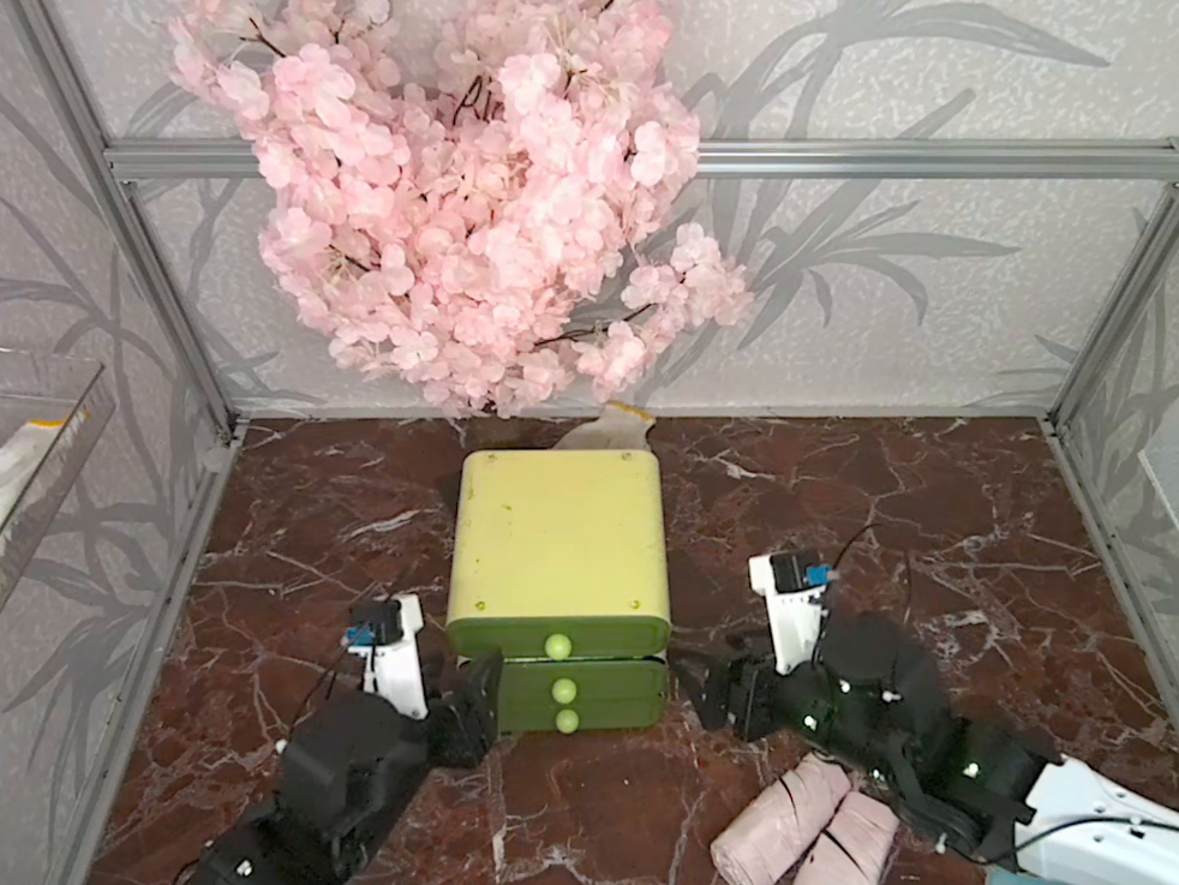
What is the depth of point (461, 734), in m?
0.658
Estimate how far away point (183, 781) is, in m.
0.902
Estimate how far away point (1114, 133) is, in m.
0.968
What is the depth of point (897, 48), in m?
0.898
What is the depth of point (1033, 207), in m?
1.038
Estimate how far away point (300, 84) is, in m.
0.594
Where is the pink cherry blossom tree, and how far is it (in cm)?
(474, 217), 74.8 cm
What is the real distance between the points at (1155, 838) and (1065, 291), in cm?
81.5
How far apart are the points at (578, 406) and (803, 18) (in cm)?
58.1
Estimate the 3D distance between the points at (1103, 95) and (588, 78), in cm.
63.0
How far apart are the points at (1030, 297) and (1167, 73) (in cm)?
28.8
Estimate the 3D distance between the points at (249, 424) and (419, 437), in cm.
24.8
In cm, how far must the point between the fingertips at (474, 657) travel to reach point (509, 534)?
12.3
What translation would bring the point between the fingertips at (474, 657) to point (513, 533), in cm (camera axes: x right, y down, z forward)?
2.6, -10.3, 6.4
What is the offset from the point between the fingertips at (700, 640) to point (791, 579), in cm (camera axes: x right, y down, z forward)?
5.7, -6.4, -10.6
